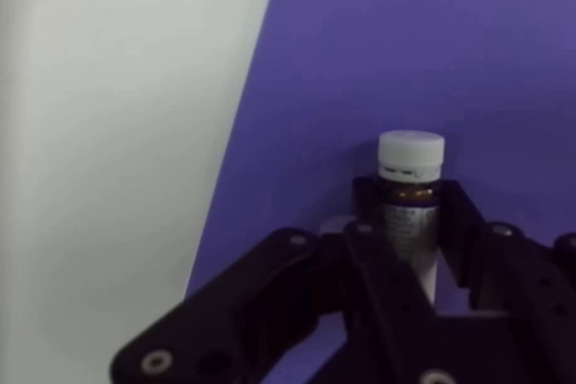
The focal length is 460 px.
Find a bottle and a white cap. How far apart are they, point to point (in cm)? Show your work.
Bottle: pixel (413, 222), depth ~ 15.6 cm
White cap: pixel (412, 149), depth ~ 15.5 cm
Offset in the image plane ~ 2.4 cm
Depth offset = 15.6 - 15.5 = 0.1 cm
Distance = sqrt(offset in the image plane**2 + depth offset**2) = sqrt(2.4**2 + 0.1**2) = 2.4 cm
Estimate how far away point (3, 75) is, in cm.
17.7
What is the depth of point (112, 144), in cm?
18.4
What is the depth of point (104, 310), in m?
0.206
